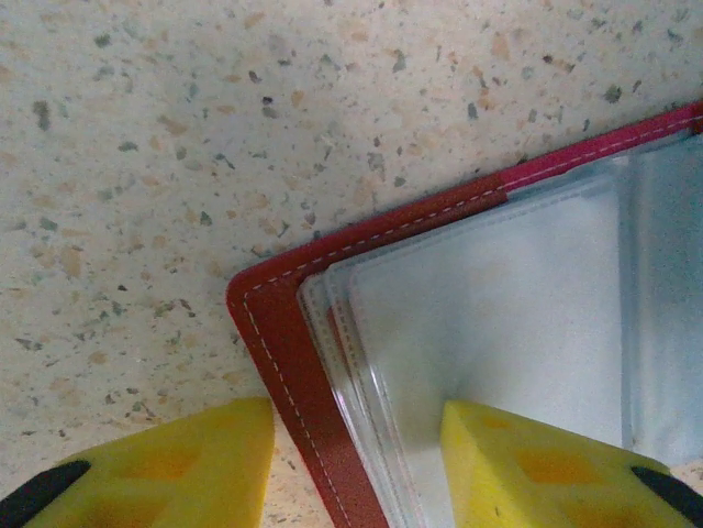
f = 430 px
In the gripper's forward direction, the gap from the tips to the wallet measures 0.9 centimetres.
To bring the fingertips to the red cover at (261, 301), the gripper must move 1.8 centimetres to the left, 2.9 centimetres up and 0.2 centimetres forward.
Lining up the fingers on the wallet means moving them 3.6 centimetres to the right and 2.8 centimetres up.
